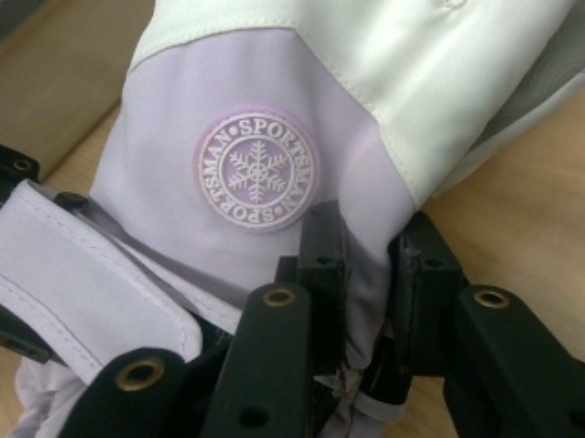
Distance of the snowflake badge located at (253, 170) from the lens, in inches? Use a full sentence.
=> From the lens, the snowflake badge located at (253, 170) is about 3.5 in away.
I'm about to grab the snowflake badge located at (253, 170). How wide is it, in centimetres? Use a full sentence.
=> Side to side, the width of the snowflake badge located at (253, 170) is about 2.7 cm.
